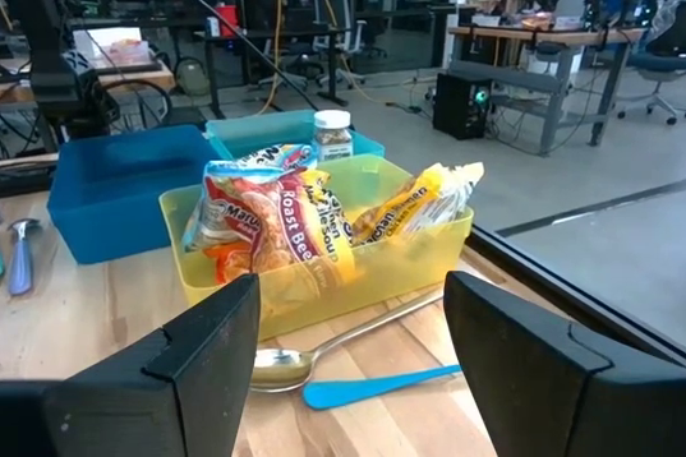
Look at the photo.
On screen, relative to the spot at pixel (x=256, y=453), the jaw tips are higher.
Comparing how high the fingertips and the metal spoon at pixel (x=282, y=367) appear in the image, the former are higher.
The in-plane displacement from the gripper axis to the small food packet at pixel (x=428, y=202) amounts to 73 mm right and 44 mm down.
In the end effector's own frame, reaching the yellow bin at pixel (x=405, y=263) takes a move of 59 mm right, 98 mm down and 220 mm forward.
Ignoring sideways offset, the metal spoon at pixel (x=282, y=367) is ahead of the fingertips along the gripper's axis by 135 mm.
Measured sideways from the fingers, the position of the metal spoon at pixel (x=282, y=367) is 38 mm left.
